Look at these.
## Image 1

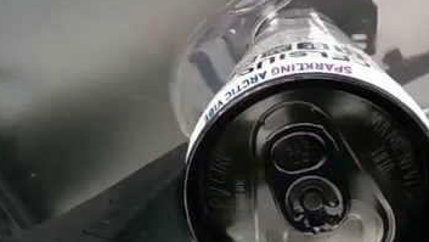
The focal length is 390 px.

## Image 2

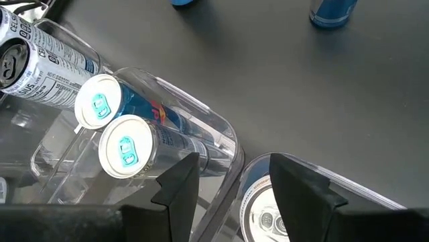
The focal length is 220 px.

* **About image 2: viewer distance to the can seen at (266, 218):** 143 millimeters
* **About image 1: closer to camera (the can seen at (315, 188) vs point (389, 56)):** the can seen at (315, 188)
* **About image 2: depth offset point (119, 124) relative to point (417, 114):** -57 millimeters
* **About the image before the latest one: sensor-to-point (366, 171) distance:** 79 millimeters
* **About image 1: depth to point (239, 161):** 84 millimeters
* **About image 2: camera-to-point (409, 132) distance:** 239 millimeters
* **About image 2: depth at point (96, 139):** 362 millimeters
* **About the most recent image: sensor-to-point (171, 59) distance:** 359 millimeters
